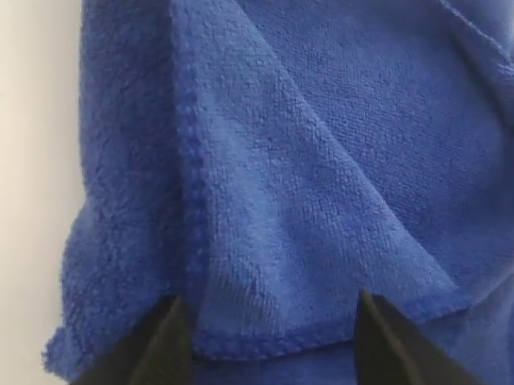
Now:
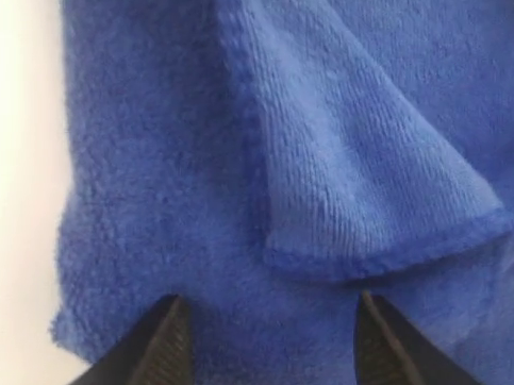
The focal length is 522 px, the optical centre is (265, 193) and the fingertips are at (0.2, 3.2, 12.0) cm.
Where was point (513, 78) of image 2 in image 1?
[469, 146]
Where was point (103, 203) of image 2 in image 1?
[109, 227]
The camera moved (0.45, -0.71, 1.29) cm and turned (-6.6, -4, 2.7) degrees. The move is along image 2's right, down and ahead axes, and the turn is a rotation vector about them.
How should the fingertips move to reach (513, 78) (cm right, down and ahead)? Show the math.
Same point in image 1: (469, 146)
Lens distortion: small, but the parallax is too slight for a reliable depth
Depth by eye ≈ 17.3 cm
Right of the camera = (x − centre x) × depth / focal length = (513 − 265) × 17.3 / 522 = 8.2 cm
Down from the camera = (y − centre y) × depth / focal length = (78 − 193) × 17.3 / 522 = -3.8 cm
From the fingertips = (right, down, depth) − fingertips = (8.2, -3.8, 17.3) − (0.2, 3.2, 12.0) = (8.0, -7.0, 5.3) cm
If I closed now, would that point be between the fingertips? no
